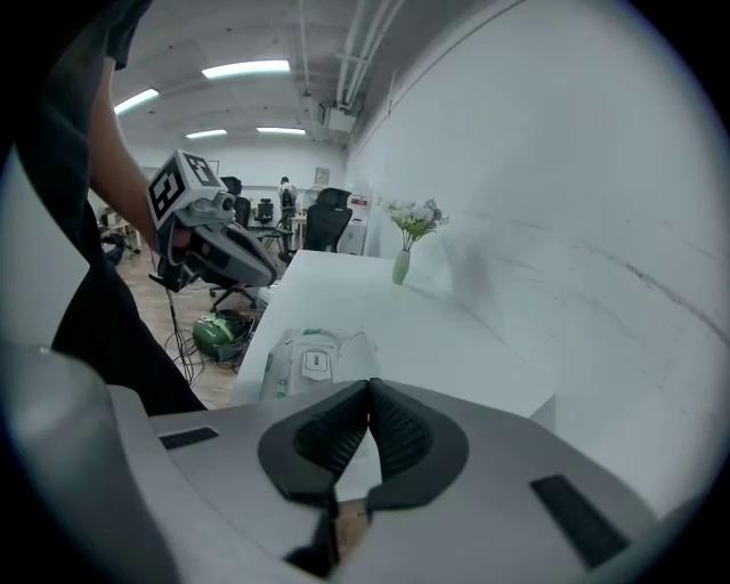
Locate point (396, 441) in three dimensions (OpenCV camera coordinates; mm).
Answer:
(16, 81, 76)

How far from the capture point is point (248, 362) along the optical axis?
25.6 centimetres

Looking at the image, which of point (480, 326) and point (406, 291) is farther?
point (406, 291)

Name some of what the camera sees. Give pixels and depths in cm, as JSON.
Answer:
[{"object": "lid", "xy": [310, 364], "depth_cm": 23.5}]

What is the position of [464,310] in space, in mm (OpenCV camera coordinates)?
(361, 65, 587)

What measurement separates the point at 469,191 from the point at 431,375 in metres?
0.720

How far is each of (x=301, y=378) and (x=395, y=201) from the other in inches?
23.89

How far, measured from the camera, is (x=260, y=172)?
13.141 feet

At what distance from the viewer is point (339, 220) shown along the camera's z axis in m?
1.743

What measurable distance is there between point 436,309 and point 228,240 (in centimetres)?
56.7

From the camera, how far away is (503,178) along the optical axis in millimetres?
441

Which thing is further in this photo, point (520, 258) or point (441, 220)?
point (441, 220)

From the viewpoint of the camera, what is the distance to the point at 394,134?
1.423 meters

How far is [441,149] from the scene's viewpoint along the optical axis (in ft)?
2.460

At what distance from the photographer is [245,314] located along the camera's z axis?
5.434 ft

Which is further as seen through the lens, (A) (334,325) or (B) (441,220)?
(B) (441,220)

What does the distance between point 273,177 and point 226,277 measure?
5841mm

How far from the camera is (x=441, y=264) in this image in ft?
2.479
